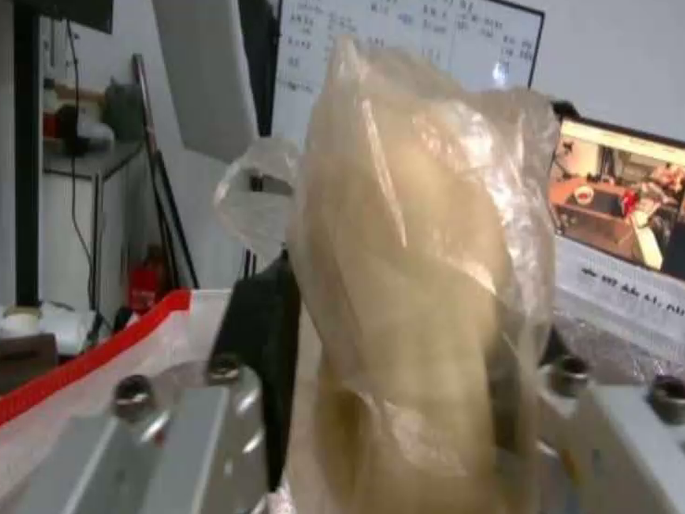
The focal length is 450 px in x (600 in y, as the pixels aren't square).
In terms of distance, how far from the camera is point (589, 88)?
2917 mm

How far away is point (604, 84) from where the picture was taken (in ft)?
9.568

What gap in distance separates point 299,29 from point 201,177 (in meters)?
0.925

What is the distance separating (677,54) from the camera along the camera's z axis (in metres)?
2.896

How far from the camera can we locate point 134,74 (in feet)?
8.353

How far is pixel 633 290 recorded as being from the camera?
0.680 feet

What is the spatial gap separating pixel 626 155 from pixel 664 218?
0.479ft

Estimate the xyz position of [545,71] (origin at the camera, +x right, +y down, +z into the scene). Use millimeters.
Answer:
(1288, -883, 2879)

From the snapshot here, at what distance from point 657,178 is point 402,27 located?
184.2 cm

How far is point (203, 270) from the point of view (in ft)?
9.738

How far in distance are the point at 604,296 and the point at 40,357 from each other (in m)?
1.068

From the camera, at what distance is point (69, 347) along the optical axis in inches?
42.71

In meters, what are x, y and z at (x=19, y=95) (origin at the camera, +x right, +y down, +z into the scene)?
(-0.813, -0.305, 1.142)

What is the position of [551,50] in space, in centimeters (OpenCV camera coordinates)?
(131.7, -97.5, 285.2)

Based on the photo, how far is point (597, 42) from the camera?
2.854 meters

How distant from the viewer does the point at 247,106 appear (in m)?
1.498

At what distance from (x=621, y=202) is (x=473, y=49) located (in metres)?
1.906
